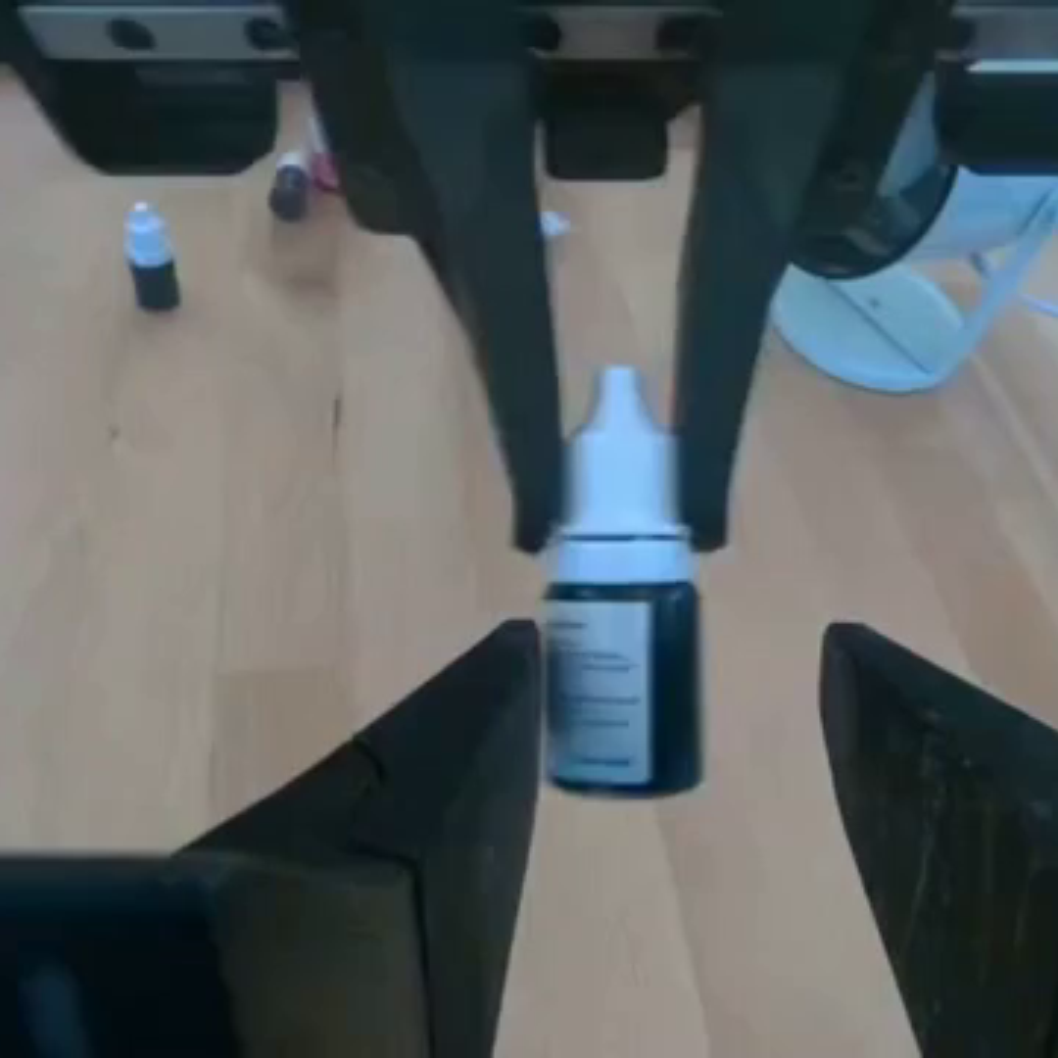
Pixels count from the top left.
- Planning a pinch grasp on the dark food coloring bottle @ [624, 601]: how wide is it in metres? Tell me briefly.
- Approximately 0.017 metres.
- Let me know the length of the dark food coloring bottle @ [624, 601]. Answer in metres. Answer in a sentence.
- It's 0.053 metres long.
- Give the depth of the dark food coloring bottle @ [624, 601] relative to the camera. Answer in metres. Tell me briefly.
- Somewhere near 0.112 metres.
